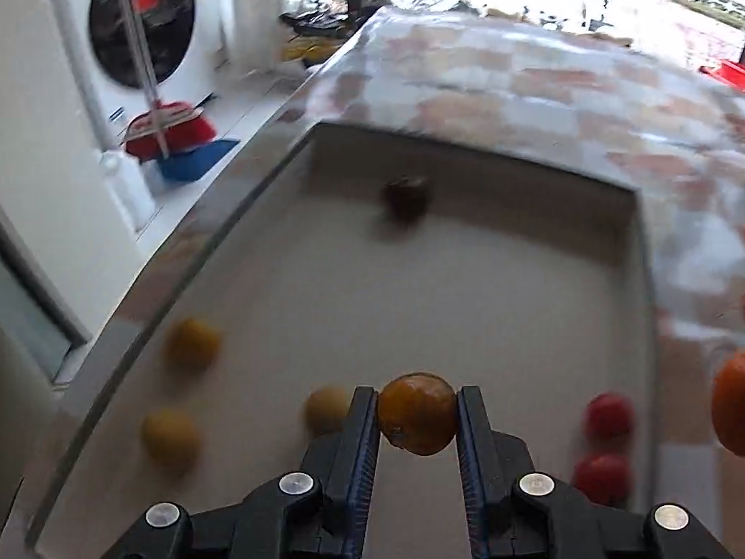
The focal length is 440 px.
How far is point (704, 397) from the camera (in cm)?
18.9
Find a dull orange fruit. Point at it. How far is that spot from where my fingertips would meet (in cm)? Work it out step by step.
Where the fingertips would meet: at (416, 402), depth ≈ 13.1 cm
Dull orange fruit: at (418, 415), depth ≈ 11.0 cm
Forward = object depth − fingertip depth = 11.0 − 13.1 = -2.1 cm
Right of the fingertips ≈ 0.0 cm
Down from the fingertips ≈ -0.2 cm
Distance = √(forward² + right² + down²) = √((-2.1)² + 0.0² + (-0.2)²) = 2.1 cm
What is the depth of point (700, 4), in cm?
219.7
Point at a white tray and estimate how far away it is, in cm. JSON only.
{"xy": [641, 255], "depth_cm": 21.1}
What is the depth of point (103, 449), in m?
0.138
